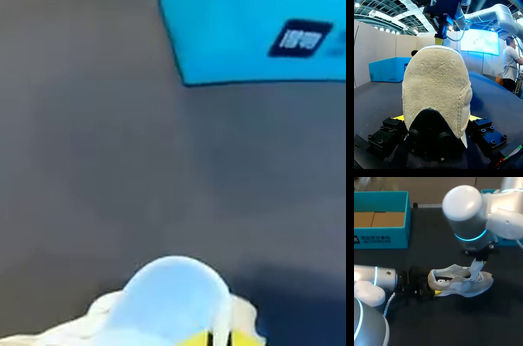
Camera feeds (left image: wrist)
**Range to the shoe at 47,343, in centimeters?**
20.2cm.

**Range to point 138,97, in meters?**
0.327m.

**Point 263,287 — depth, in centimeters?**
26.7cm.

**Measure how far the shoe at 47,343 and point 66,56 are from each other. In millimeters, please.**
276mm.

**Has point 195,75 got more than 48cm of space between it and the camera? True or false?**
False.

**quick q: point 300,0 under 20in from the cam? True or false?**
True.

